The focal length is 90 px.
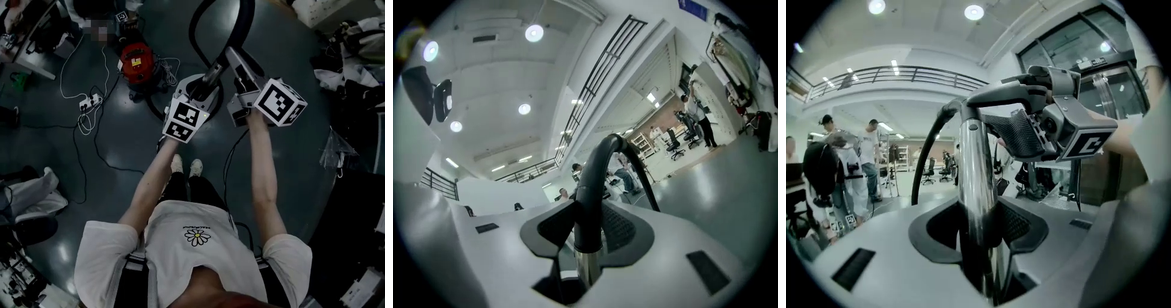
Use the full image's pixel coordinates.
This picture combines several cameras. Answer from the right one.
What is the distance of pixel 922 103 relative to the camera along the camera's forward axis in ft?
6.71

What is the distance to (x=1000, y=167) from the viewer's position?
8.747 ft

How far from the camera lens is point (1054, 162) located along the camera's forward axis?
172.7cm

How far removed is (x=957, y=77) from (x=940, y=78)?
60.3cm

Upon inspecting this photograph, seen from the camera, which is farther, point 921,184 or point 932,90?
point 921,184

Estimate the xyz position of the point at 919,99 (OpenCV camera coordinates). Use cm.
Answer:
(-147.8, -133.4, 188.1)

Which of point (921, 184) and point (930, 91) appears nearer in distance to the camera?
point (930, 91)

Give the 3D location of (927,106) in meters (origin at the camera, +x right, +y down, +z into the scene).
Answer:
(-1.428, -1.299, 2.252)

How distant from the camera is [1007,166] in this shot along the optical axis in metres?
2.07

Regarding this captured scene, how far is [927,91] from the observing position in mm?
1961

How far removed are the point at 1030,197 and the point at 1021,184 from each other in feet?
1.18

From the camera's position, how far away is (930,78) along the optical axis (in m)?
2.15

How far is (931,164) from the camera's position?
4.06 m

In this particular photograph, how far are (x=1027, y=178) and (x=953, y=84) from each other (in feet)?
11.14

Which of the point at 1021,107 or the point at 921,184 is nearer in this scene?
the point at 1021,107

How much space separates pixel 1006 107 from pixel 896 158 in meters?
3.57

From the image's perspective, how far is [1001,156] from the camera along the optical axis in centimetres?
226.0
